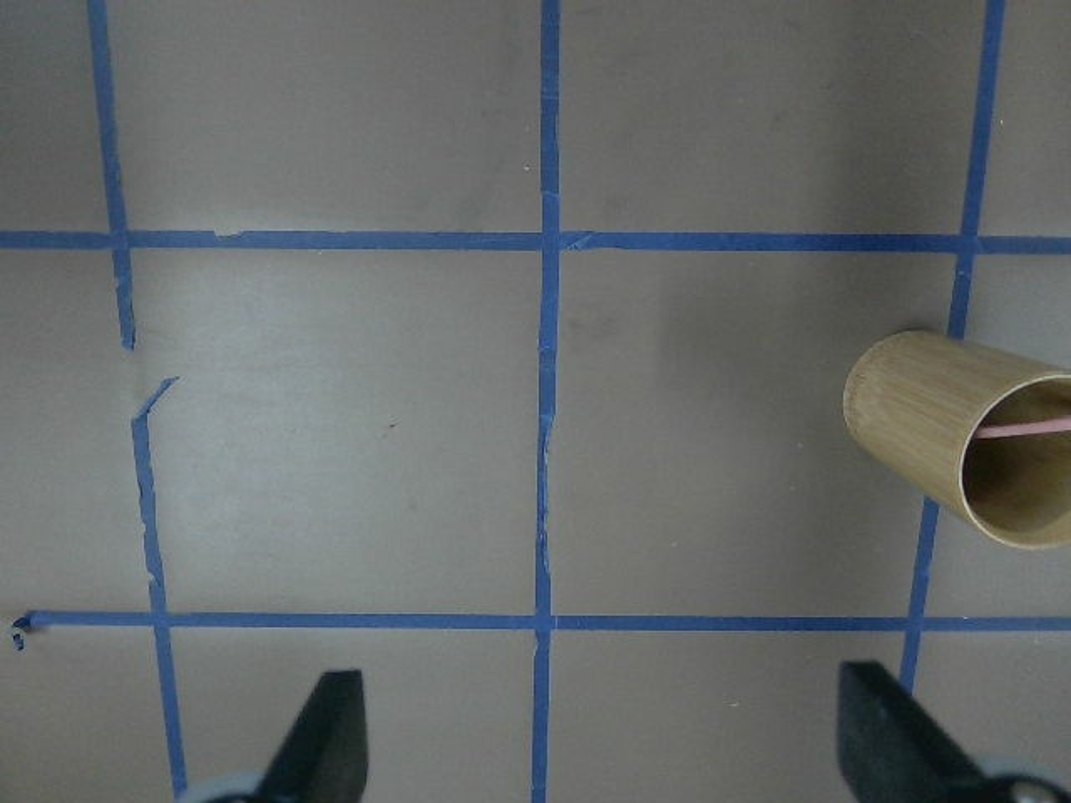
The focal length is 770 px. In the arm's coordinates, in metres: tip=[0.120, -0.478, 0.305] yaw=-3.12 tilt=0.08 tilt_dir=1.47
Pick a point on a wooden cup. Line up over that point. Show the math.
Wooden cup: pixel (924, 388)
Going straight down, the gripper lands at: (565, 410)
Error right in the image ≈ 0.174 m
Error up in the image ≈ 0.023 m
Image right, in the arm's axes = (cos(yaw), sin(yaw)) = (cos(-3.12), sin(-3.12)) = (-1.000, -0.022)
Image up, in the arm's axes = (-sin(yaw), cos(yaw)) = (0.022, -1.000)
Move = error right · image right + error up · image up = 0.174 · (-1.000, -0.022) + 0.023 · (0.022, -1.000) = (-0.173, -0.027) m
Goal = tip + move = (0.120, -0.478) + (-0.173, -0.027) = (-0.053, -0.505) m
Distance to move = √((-0.173)² + (-0.027)²) = 0.175 m
Lined up already (within 0.02 m)? 0.175 ≥ 0.02, so no
